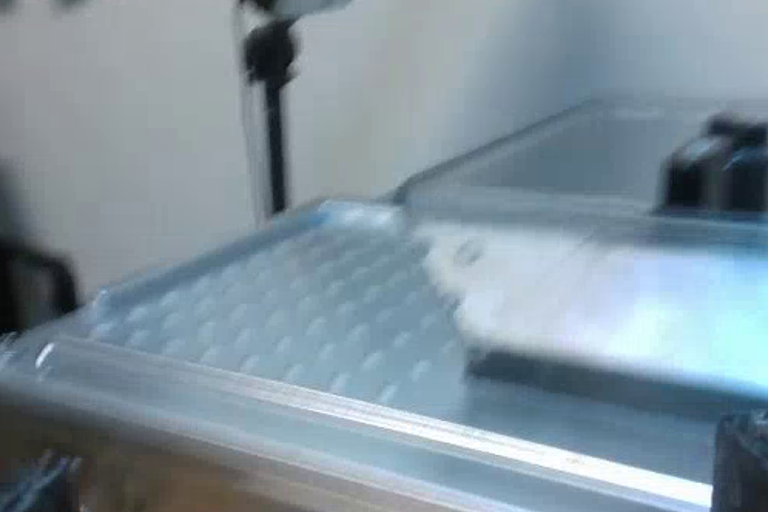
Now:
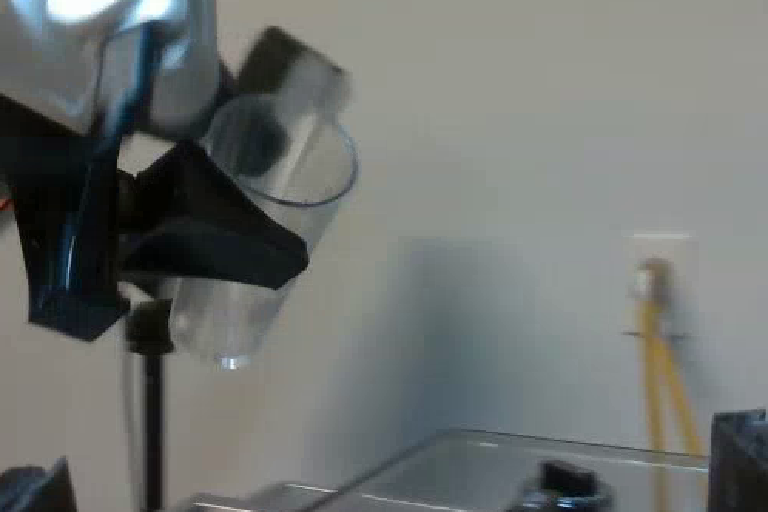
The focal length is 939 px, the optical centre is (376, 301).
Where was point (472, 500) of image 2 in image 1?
[620, 169]
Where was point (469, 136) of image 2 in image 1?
out of view
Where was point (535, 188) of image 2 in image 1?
out of view
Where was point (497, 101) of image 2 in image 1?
out of view
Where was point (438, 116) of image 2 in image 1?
out of view
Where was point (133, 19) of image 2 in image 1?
out of view
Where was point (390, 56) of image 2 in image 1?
out of view
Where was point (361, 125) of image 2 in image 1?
out of view
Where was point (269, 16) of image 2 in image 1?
out of view
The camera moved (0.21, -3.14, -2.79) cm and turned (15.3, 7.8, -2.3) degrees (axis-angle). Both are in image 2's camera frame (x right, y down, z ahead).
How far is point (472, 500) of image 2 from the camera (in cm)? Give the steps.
In image 1: (620, 169)
Lens distortion: small
Corrected for the turn = (620, 169) rotated by (-15.3, -7.8, 2.3) degrees = (487, 429)
Disparity in y = 429 - 500 = -71 px
Pixels from centre = 429 - 301 = 128 px
Depth = (focal length * move down - pixels from centre * move ahead) / disparity = (939 * (-3.14) - 128 * (-2.79)) / (-71) = (-2948.46 - (-357.12)) / (-71) = -2591.34 / (-71) = 36.5 cm
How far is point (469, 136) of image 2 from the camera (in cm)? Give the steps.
In image 1: out of view, so can't triangulate
Estimated depth: about 123.1 cm
